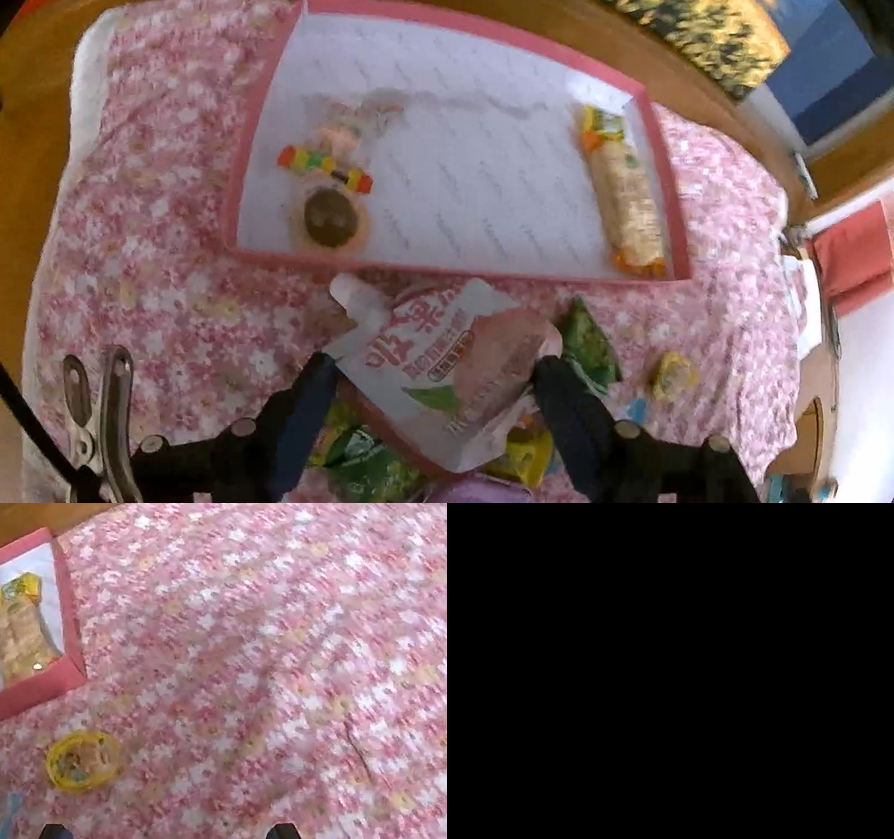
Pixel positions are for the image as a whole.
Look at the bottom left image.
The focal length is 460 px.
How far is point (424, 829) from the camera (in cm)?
19.8
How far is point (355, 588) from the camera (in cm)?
29.5
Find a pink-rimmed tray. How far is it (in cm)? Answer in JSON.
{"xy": [30, 693], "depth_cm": 31.2}
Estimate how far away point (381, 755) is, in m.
0.229
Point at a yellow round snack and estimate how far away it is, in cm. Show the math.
Position in the image: (86, 760)
Edge pixels: (83, 730), (83, 792)
Apparent size = 792 − 730 = 62 px
Physical size ≈ 3.9 cm
Depth = focal length × physical size ÷ apparent size = 460 × 3.9 ÷ 62 = 28.9 cm
